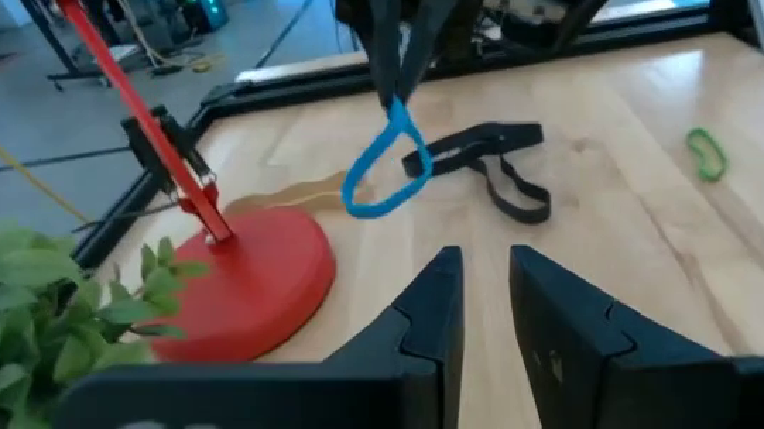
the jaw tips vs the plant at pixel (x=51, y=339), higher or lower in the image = higher
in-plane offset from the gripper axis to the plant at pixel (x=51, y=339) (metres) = left 0.18 / down 0.07
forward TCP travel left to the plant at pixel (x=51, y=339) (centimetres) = 6
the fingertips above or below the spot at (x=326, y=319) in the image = above
